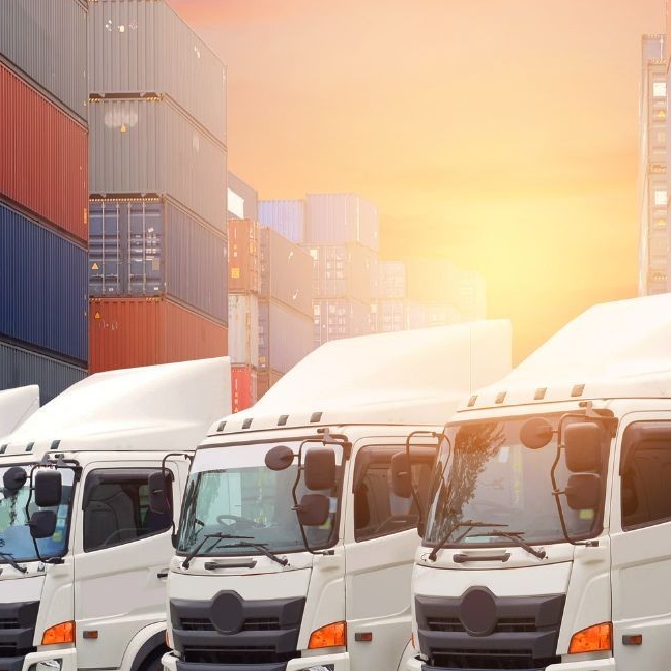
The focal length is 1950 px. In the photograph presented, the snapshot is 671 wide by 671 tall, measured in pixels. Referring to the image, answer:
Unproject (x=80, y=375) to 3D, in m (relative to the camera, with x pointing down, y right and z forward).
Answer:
(0.89, -5.71, 43.66)

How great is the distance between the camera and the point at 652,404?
11.9 m

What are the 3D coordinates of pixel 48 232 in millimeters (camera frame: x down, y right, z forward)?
(-2212, -6174, 41801)

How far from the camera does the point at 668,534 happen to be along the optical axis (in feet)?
38.8

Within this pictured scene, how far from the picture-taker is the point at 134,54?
52.3 m

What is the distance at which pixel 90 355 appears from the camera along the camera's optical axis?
162ft

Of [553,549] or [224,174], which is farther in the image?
[224,174]

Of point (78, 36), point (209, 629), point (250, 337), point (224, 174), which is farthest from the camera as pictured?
point (250, 337)

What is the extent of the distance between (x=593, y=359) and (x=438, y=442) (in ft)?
5.92

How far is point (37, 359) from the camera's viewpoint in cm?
4085

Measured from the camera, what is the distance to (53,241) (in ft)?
138

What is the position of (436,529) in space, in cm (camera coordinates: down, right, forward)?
(122, 63, 1233)

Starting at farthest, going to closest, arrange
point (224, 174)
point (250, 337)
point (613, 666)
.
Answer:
point (250, 337)
point (224, 174)
point (613, 666)

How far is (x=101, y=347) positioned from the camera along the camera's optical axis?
4980 cm

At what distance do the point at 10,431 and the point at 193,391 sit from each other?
2798 millimetres

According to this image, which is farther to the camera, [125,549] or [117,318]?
[117,318]

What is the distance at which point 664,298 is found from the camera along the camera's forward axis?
12803 millimetres

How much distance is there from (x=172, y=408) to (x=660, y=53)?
60272mm

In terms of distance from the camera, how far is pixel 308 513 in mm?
13425

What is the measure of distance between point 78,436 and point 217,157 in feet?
142

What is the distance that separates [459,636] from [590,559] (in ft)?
3.13

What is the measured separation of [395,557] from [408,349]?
160 centimetres

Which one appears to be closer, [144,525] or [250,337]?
[144,525]
